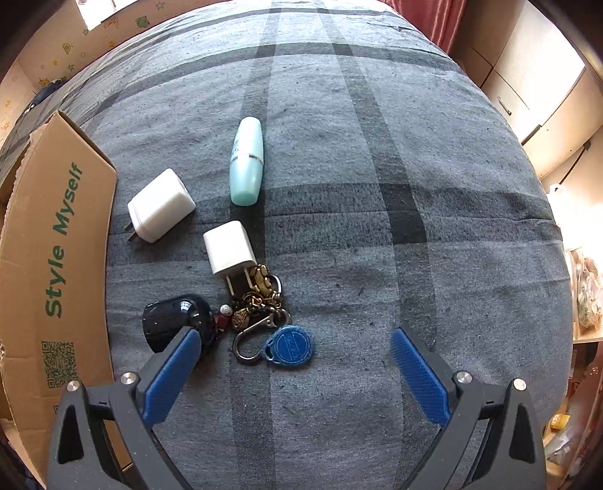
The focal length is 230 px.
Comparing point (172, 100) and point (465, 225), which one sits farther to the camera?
point (172, 100)

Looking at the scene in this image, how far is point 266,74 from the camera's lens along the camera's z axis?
0.719ft

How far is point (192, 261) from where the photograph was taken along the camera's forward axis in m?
0.160

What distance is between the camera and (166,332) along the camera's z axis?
0.385 ft

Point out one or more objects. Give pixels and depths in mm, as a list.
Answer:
- larger white charger (160, 205): 150 mm
- blue tag (288, 345): 139 mm
- black car key fob (175, 319): 121 mm
- pale green bottle (247, 162): 160 mm
- grey checked cover (377, 189): 167 mm
- small white charger (230, 249): 141 mm

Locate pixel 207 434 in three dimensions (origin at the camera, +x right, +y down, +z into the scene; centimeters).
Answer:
(-6.5, 12.4, 12.2)

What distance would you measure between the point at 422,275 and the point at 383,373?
7.2 centimetres

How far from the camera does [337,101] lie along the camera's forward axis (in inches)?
7.82

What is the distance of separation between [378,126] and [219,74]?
0.742 ft

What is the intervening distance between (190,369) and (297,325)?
0.073 metres

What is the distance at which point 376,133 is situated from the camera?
0.603 ft

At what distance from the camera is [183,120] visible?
7.93 inches

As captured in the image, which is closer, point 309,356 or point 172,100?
point 309,356

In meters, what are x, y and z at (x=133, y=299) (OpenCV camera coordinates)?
(-0.133, 0.031, 0.153)

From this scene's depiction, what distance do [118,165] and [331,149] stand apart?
23.6cm

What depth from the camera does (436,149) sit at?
0.178m

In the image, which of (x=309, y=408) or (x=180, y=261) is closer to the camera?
(x=309, y=408)

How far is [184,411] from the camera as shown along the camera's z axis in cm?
12.8
